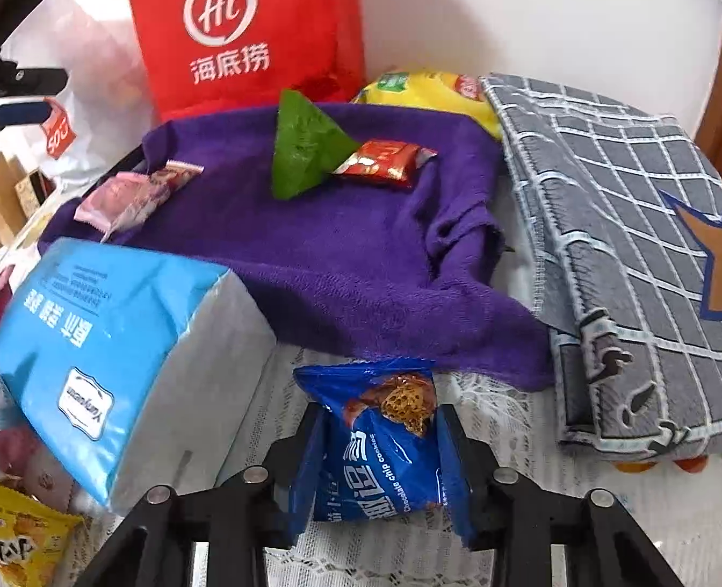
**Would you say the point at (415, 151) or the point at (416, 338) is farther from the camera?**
The point at (415, 151) is the farther one.

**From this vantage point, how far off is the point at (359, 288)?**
The camera is 117 mm from the point at (359, 288).

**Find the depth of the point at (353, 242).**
About 178 mm.

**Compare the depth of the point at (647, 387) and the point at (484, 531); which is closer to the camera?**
Going with the point at (484, 531).

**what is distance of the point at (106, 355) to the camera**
78 mm.

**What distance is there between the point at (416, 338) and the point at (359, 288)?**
Roughly 29 mm.

